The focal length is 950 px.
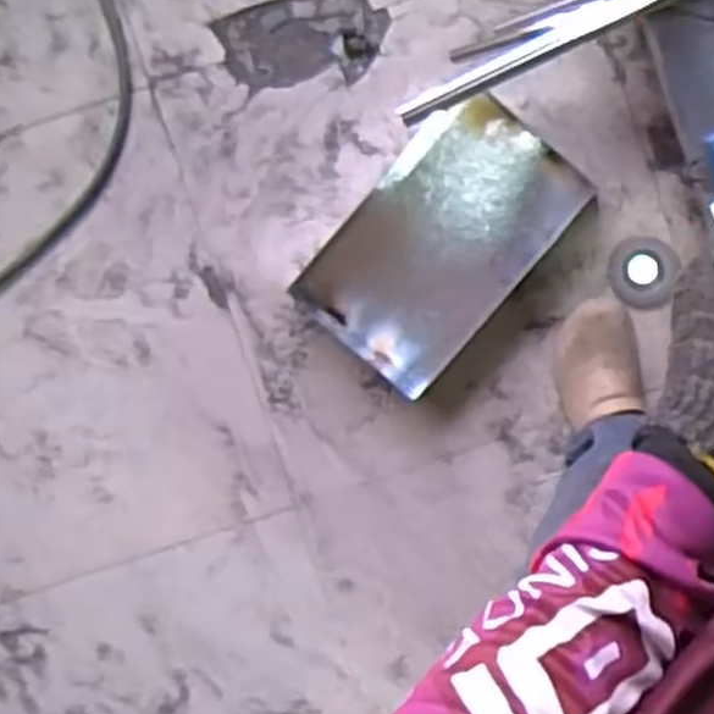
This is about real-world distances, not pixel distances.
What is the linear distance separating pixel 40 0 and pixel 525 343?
0.78m

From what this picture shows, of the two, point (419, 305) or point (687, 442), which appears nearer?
point (687, 442)

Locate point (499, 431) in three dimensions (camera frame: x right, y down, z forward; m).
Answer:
(0.199, 0.102, 1.314)

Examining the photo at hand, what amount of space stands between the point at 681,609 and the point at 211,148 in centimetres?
105.1

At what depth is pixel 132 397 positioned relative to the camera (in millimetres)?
1368

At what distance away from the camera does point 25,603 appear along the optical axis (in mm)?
1398

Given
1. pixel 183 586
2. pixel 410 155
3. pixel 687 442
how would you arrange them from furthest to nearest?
pixel 183 586, pixel 410 155, pixel 687 442

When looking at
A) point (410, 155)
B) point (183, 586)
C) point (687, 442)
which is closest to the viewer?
point (687, 442)

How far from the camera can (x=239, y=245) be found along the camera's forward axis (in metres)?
1.32

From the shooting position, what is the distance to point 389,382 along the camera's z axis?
1.27m

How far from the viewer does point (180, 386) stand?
136.9 centimetres

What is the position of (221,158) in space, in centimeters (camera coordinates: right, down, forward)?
(-17.5, -26.6, 128.4)

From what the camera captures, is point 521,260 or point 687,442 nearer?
point 687,442

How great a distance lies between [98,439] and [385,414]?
38.7cm

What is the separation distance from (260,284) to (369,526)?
35.9 centimetres

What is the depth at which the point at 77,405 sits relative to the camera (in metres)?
1.36

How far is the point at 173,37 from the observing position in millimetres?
1274

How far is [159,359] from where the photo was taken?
136.3 centimetres

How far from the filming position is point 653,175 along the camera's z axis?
1.21 m

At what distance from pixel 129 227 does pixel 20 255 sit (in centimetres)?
14.8

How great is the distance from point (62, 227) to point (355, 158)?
15.99 inches

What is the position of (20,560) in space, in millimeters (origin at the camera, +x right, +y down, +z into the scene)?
(-451, 273, 1437)
